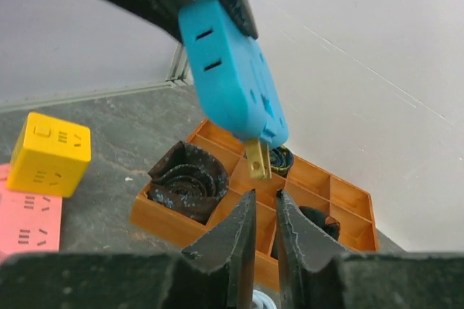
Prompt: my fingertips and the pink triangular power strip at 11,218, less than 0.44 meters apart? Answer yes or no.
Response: Yes.

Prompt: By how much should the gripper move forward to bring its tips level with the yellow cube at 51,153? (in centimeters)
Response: 11.5 centimeters.

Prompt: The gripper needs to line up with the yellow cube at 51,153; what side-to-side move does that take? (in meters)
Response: Left: 0.209 meters.

